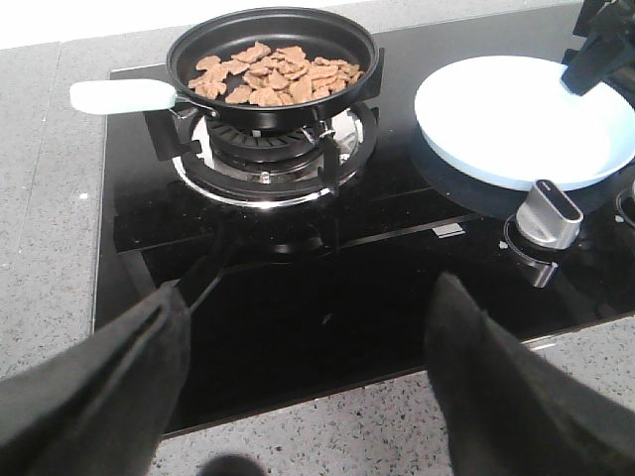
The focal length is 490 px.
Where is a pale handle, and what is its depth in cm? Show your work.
Pixel: (115, 96)
Opposite edges: (71, 98), (176, 94)
Span in the image = √((176 - 71)² + (98 - 94)²) = 105 px
True span ≈ 6.3 cm
Depth = focal length · true span / span in the image = 490 · 6.3 / 105 = 29.4 cm
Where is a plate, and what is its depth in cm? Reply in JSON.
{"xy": [499, 116], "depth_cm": 45.6}
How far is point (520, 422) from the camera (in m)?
0.076
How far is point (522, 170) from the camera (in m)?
0.401
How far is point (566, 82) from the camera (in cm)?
46.0
